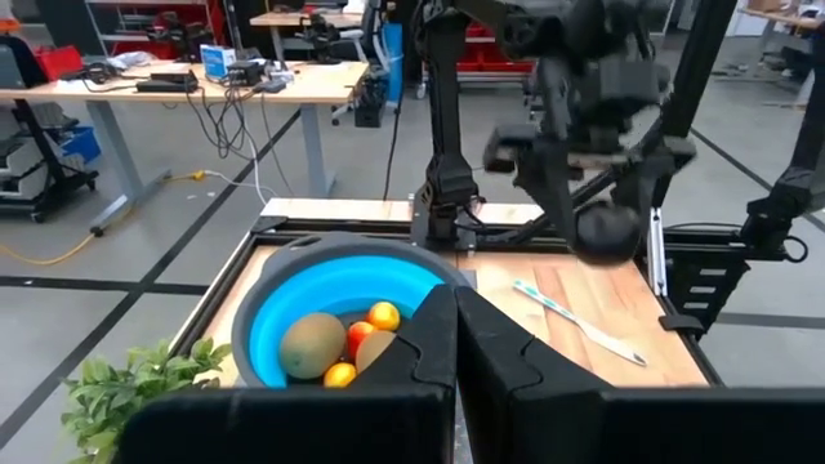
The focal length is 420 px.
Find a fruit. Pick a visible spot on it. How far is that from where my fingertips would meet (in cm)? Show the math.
Where the fingertips would meet: pixel (454, 308), depth ≈ 11.0 cm
Fruit: pixel (313, 340), depth ≈ 35.7 cm
Forward = object depth - fingertip depth = 35.7 - 11.0 = 24.7 cm
Right of the fingertips ≈ -9.8 cm
Down from the fingertips ≈ 7.1 cm
Total distance = √(forward² + right² + down²) = √(24.7² + (-9.8)² + 7.1²) = 27.5 cm
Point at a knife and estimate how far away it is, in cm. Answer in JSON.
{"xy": [611, 343], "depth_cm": 62.1}
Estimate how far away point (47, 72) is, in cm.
207.8
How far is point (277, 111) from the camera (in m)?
3.889
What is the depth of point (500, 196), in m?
2.822
